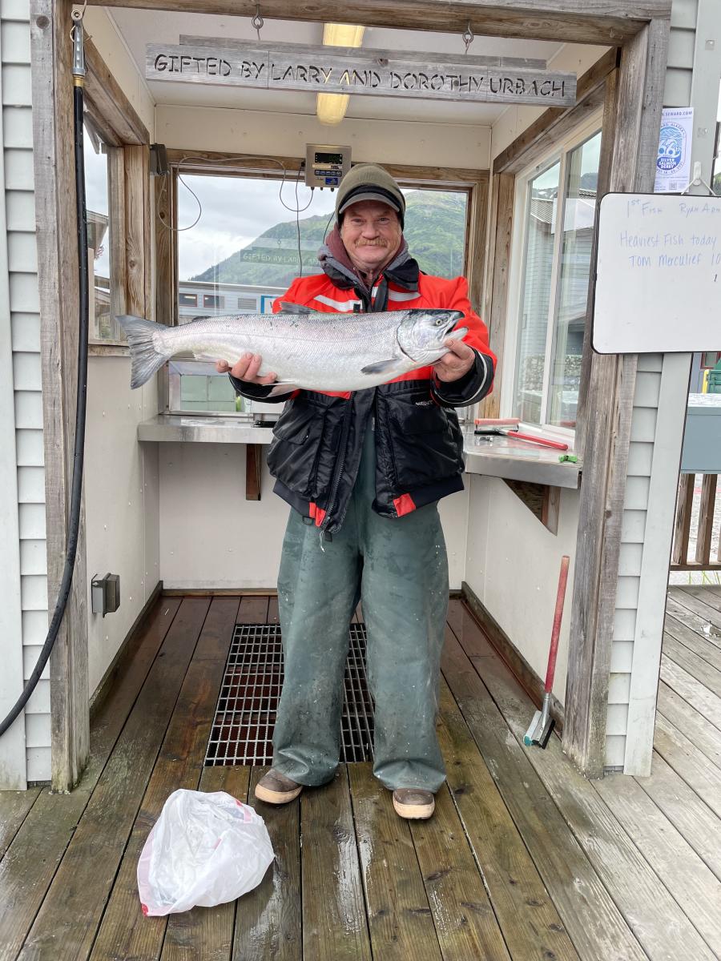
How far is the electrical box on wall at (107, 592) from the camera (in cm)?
292.8
